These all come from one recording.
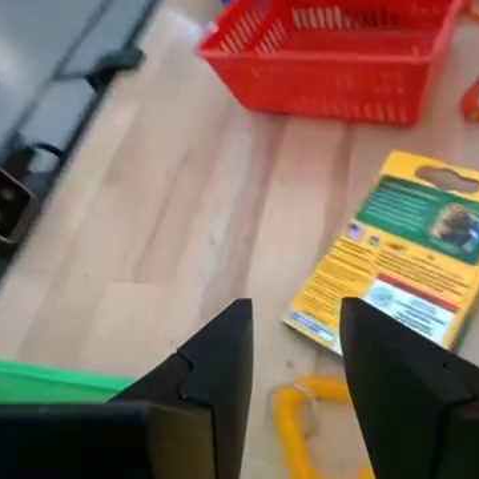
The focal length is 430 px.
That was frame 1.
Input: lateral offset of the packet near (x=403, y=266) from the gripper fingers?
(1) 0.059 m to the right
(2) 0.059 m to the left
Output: (1) 0.059 m to the right
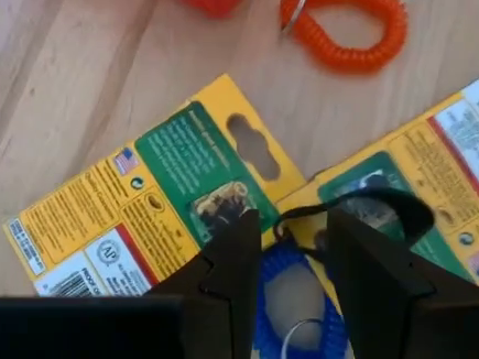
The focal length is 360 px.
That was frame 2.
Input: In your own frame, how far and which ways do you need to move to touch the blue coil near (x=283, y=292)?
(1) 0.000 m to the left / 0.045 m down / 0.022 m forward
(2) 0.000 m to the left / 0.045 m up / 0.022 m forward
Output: (1) 0.000 m to the left / 0.045 m down / 0.022 m forward
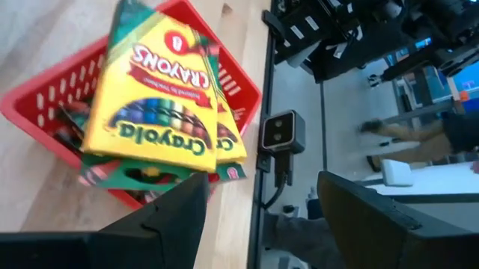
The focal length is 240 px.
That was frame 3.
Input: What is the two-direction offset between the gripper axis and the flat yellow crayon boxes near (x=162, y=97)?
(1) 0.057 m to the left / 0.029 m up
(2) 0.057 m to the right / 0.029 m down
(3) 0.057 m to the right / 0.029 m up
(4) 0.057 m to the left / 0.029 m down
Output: (1) 0.057 m to the left / 0.029 m up
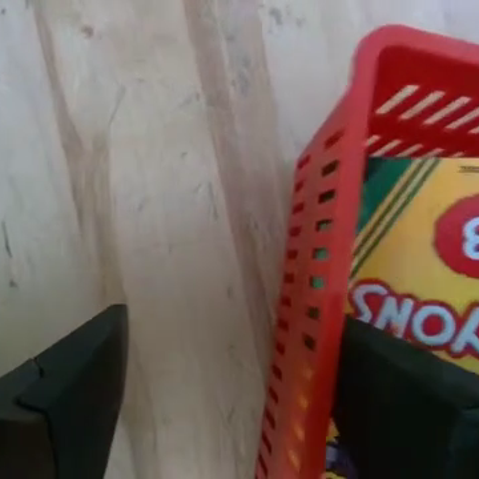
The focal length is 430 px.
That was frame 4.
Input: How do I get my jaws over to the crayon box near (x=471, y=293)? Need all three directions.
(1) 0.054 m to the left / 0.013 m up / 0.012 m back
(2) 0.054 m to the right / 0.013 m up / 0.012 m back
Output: (2) 0.054 m to the right / 0.013 m up / 0.012 m back
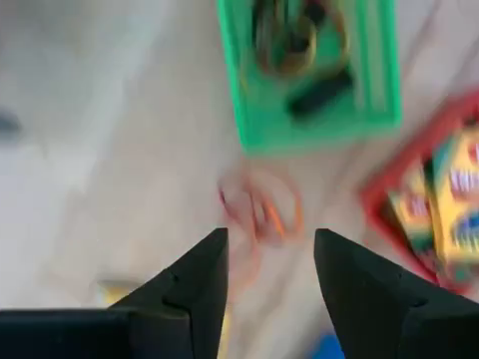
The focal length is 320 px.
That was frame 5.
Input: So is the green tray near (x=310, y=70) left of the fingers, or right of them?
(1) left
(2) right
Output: (2) right
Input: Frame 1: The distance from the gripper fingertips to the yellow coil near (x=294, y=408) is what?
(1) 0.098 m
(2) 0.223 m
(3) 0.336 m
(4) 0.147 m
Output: (1) 0.098 m
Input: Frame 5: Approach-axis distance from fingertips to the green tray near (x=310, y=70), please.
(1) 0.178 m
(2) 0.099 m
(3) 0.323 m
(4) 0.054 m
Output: (1) 0.178 m
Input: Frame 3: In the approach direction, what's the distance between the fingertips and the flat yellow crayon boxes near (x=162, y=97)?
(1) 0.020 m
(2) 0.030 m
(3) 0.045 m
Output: (3) 0.045 m
